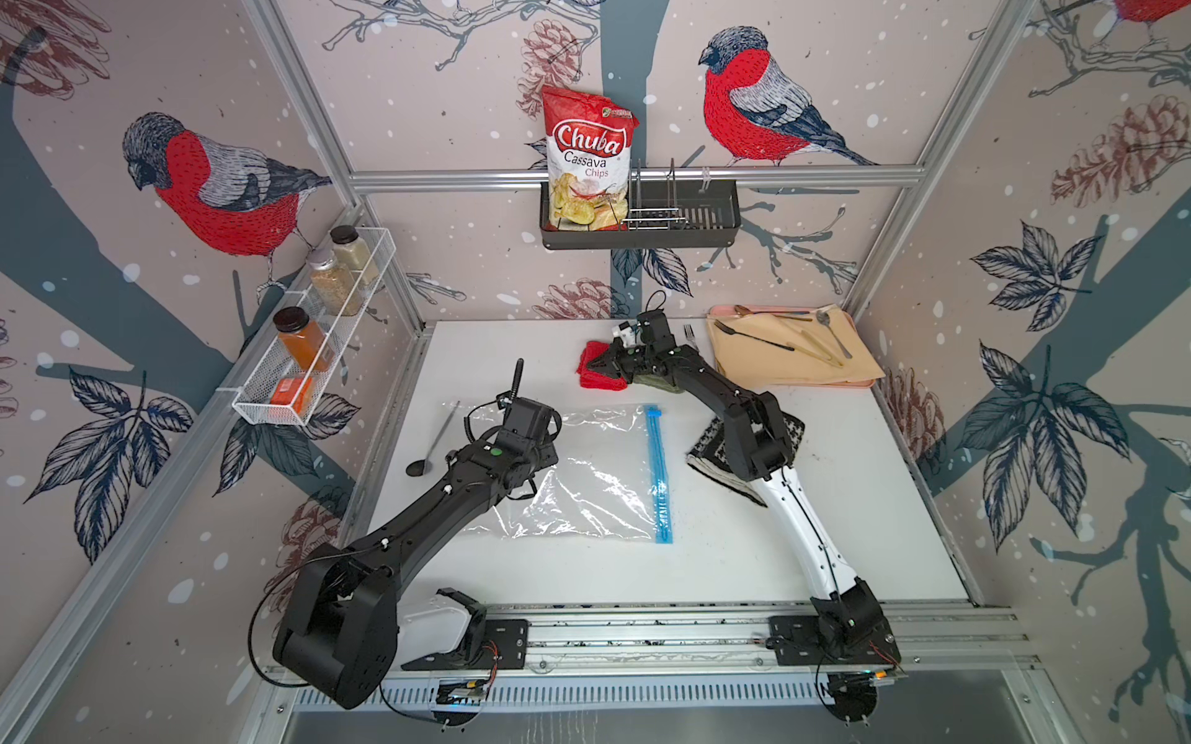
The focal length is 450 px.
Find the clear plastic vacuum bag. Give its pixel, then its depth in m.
(606, 482), 0.877 m
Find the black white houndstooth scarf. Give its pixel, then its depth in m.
(709, 453), 0.929 m
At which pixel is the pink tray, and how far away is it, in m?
(733, 309), 1.253 m
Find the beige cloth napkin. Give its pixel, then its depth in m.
(819, 345), 1.170 m
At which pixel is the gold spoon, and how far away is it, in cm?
(740, 310), 124.7 cm
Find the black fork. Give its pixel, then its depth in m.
(725, 327), 1.222 m
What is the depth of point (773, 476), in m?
0.716
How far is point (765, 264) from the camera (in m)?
1.183
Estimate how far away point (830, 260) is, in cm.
118.1
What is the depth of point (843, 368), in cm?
111.9
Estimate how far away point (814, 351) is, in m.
1.157
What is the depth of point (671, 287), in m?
1.232
